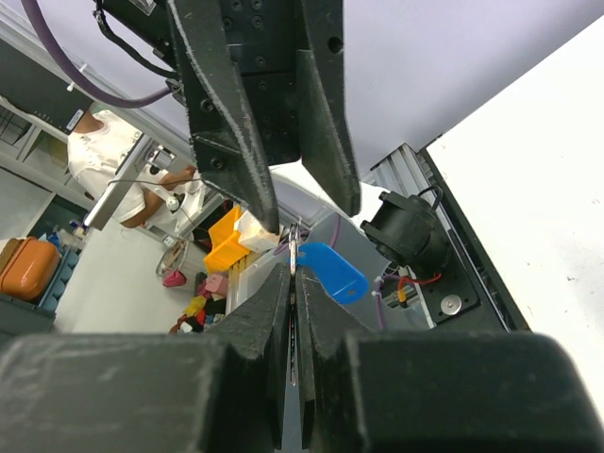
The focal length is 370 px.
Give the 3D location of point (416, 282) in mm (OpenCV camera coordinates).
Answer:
(175, 86, 557)

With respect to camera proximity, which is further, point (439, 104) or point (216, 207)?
point (216, 207)

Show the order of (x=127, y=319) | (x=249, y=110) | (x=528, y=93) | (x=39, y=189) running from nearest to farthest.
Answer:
1. (x=249, y=110)
2. (x=528, y=93)
3. (x=127, y=319)
4. (x=39, y=189)

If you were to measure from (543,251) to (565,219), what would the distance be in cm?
4.9

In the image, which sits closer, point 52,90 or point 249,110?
point 249,110

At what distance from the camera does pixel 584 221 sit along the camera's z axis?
1.450ft

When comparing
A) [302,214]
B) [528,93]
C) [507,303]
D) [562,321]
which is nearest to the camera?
[562,321]

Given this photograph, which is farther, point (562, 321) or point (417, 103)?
point (417, 103)

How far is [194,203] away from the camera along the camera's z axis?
1402mm

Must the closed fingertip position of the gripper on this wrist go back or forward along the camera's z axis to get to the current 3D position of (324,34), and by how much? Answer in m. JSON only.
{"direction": "forward", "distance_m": 0.021}

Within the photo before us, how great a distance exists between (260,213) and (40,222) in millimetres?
2972

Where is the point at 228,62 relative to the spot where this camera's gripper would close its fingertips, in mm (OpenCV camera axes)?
(-27, -88, 8)

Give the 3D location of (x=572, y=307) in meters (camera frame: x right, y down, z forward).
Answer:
(0.302, 0.091, 0.407)

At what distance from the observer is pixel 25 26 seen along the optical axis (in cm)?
55.4

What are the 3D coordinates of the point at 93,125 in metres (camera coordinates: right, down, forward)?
(-0.756, -0.364, 1.351)

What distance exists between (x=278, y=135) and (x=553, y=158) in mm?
477

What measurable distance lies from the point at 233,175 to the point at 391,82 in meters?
0.583

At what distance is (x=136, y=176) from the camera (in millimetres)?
909

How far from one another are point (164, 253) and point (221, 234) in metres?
1.931

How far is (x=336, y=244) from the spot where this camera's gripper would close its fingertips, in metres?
0.623

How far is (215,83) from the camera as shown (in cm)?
15.4

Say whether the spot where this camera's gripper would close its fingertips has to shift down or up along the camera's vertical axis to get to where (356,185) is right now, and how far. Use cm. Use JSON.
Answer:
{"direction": "up", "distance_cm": 3.5}

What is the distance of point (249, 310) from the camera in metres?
0.094

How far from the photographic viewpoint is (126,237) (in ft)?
8.690

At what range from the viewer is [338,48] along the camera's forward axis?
0.568 feet

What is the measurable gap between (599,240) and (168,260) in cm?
264.0

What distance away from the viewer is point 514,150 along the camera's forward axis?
1.851ft
